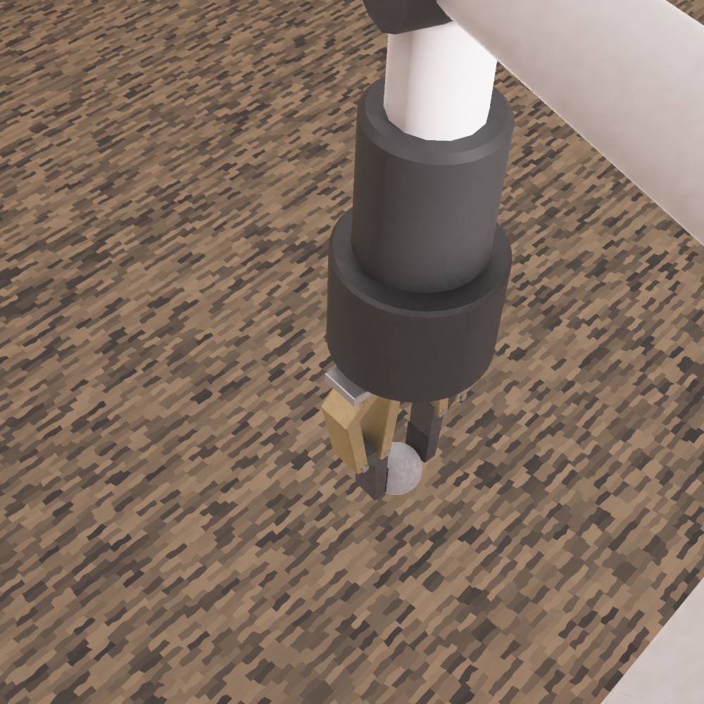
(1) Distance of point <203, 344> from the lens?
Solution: Its depth is about 7 feet.
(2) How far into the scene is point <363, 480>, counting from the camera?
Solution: Somewhere near 2 feet.
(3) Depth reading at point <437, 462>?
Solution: Point <437, 462> sits about 6 feet away.
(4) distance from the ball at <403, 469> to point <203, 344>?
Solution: They're about 5 feet apart.
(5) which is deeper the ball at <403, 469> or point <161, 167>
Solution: Point <161, 167>, it's more distant.
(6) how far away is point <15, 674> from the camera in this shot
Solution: Estimated at 5 feet.
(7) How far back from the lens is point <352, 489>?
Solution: Somewhere near 6 feet.
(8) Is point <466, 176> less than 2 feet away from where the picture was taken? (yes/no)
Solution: Yes
